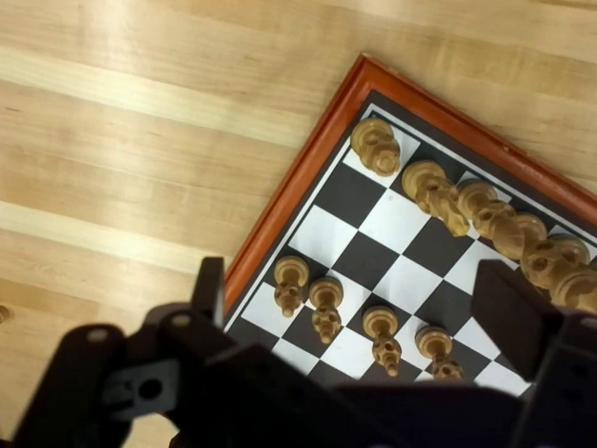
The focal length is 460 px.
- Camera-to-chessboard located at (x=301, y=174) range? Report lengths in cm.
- The depth is 34.7 cm.
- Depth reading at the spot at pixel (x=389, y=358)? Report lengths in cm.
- I'd say 33.1 cm.
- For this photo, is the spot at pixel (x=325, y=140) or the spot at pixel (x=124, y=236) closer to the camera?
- It looks like the spot at pixel (x=325, y=140) is nearer.
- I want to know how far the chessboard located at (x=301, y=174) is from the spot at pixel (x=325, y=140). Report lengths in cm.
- It's about 3.1 cm.
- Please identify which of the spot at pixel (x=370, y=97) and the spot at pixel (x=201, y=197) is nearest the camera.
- The spot at pixel (x=370, y=97), it seems.
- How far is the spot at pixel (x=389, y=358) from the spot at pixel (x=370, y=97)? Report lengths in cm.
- Best guess: 18.6 cm.
